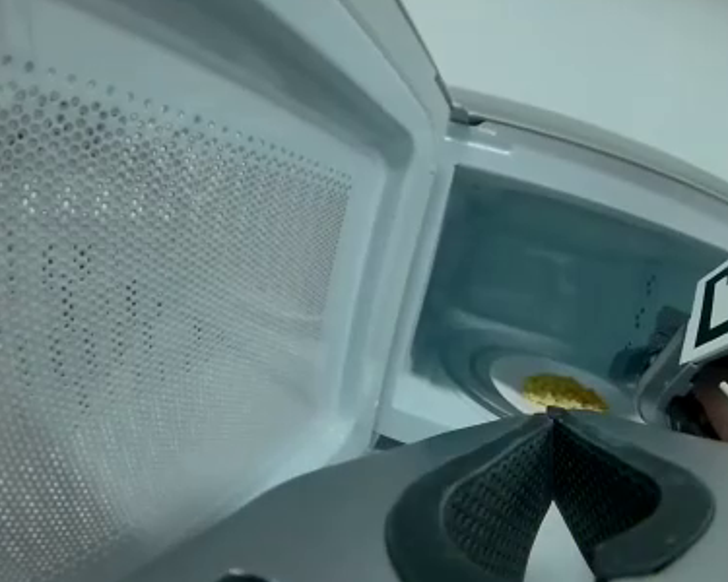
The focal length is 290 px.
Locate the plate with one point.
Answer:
[505,379]

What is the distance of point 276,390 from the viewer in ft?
0.389

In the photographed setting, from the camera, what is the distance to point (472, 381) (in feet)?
0.876

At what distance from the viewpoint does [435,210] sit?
0.177m

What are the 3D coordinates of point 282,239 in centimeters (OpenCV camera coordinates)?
(-2.7, -1.6, 9.8)

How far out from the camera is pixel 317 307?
12.8 centimetres

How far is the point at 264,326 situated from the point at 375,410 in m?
0.133

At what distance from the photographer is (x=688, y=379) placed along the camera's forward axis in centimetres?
8.1

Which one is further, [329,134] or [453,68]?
[453,68]

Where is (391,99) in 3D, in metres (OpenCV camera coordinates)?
(0.007, -0.072, 0.098)

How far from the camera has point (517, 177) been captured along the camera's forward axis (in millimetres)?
153

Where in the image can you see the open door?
[115, 255]

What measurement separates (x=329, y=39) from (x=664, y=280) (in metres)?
0.448

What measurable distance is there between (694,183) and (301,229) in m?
0.227

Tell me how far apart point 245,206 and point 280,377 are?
0.068m

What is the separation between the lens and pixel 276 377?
0.117 metres

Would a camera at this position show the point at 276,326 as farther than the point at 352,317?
No

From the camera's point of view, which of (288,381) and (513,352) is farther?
(513,352)

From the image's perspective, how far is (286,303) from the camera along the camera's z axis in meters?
0.110
